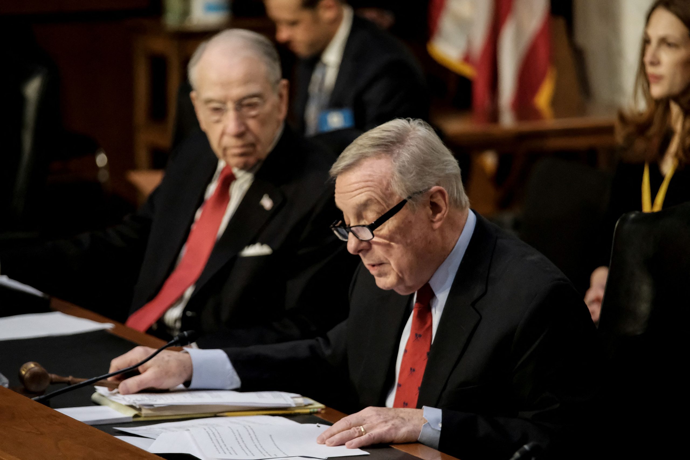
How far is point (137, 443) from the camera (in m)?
3.26
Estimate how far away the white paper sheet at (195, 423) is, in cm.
336.3
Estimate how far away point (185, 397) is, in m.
3.45
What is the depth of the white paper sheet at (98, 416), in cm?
337.0
